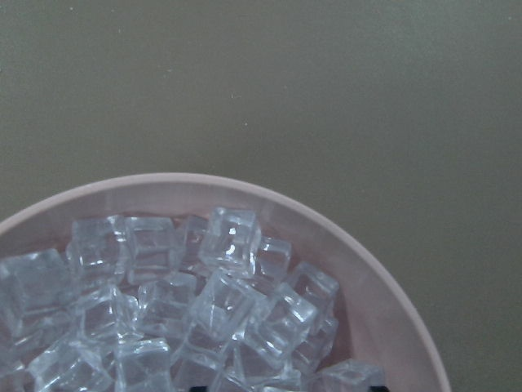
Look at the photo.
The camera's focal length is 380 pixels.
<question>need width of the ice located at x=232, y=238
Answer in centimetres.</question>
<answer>2.4 centimetres.</answer>
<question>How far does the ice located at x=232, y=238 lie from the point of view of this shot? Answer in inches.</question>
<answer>6.5 inches.</answer>
